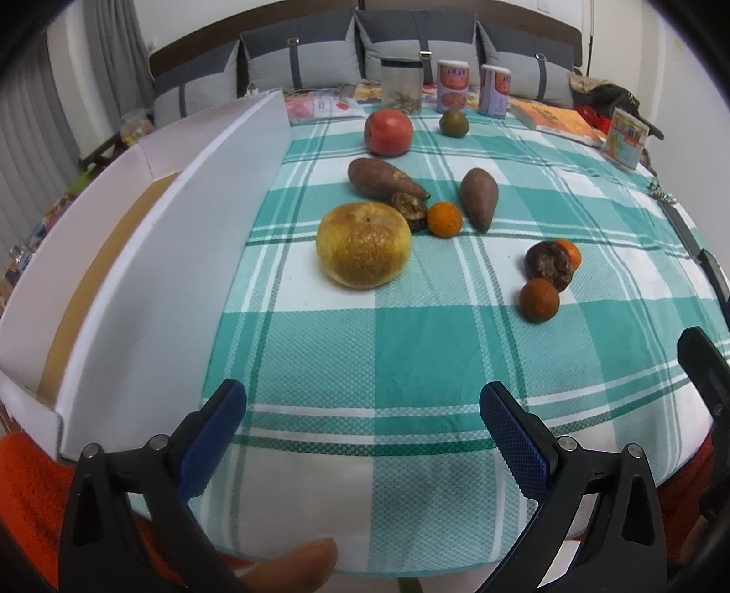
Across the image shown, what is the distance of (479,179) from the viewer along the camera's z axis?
236 millimetres

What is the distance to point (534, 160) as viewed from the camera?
33.3cm

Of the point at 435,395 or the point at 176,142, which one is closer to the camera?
the point at 435,395

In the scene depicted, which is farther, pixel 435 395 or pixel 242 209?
pixel 242 209

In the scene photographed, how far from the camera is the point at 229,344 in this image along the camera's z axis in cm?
19.1

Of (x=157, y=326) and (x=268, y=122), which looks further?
(x=268, y=122)

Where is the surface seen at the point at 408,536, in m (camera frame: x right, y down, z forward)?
(0.025, 0.124, 0.110)

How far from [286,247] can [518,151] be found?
0.382 m

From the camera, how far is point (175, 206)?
0.471ft

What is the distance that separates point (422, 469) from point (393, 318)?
0.101 meters

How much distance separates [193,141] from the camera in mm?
370

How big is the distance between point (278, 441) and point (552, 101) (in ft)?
5.481

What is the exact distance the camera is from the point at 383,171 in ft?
0.830

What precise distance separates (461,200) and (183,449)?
0.283 meters

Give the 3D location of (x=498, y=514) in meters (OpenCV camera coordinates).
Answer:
(0.075, 0.117, 0.108)

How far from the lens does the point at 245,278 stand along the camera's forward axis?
22.8 centimetres

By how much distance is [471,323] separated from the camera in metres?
0.184
